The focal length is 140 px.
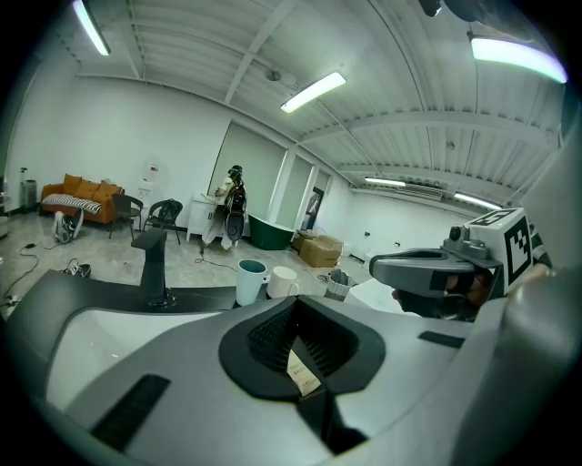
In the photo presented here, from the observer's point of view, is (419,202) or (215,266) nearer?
(215,266)

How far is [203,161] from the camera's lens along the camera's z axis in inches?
90.26

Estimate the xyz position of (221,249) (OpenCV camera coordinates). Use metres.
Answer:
(-1.269, 0.334, 2.272)

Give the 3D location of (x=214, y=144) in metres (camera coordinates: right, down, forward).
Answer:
(-1.607, -1.779, 2.310)

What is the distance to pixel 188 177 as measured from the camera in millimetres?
2208

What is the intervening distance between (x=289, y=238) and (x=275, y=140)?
2.47m

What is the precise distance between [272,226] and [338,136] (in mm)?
2461

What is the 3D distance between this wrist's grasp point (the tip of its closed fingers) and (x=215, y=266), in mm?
2005

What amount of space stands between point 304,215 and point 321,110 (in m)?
2.81

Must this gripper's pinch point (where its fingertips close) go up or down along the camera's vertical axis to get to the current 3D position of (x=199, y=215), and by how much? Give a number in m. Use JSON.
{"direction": "up", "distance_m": 0.326}

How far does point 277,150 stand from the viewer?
3.19m

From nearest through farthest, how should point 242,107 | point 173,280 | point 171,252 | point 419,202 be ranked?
point 173,280 → point 171,252 → point 242,107 → point 419,202

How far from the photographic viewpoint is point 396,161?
8.470 feet

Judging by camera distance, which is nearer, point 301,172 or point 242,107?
point 242,107

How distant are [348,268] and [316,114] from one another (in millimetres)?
3677

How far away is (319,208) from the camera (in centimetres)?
461.4

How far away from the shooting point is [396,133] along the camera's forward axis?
1749 mm

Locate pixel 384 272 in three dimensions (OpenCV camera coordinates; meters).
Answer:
(0.097, 0.044, 0.127)

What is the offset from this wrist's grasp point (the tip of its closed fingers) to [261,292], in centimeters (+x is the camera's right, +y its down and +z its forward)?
(-11.6, 15.8, 33.3)

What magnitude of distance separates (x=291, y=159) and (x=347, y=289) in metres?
3.29

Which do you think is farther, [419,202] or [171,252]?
[419,202]

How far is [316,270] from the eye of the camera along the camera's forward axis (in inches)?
107.52

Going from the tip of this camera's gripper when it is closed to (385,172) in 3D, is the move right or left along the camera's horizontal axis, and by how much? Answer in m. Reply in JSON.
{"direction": "right", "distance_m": 2.359}

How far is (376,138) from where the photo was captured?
214.0 cm

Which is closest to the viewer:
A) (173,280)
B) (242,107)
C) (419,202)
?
(173,280)

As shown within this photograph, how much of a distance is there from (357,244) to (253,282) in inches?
206.13

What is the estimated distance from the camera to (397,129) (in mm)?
1645
